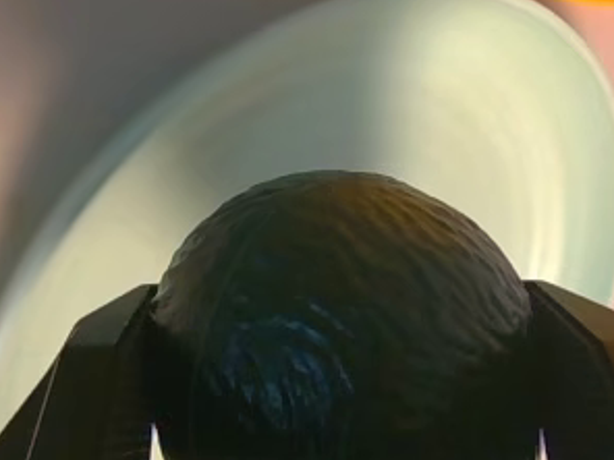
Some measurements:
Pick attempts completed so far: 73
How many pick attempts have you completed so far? 73 pick attempts
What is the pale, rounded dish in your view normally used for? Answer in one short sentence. It is normally used for holding or serving food.
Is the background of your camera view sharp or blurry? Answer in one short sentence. The background is blurry.
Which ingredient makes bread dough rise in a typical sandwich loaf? Yeast
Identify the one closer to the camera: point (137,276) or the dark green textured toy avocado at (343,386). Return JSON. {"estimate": "dark green textured toy avocado at (343,386)"}
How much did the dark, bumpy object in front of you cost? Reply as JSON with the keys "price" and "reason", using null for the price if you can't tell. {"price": null, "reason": "The photo doesn't show what it cost."}
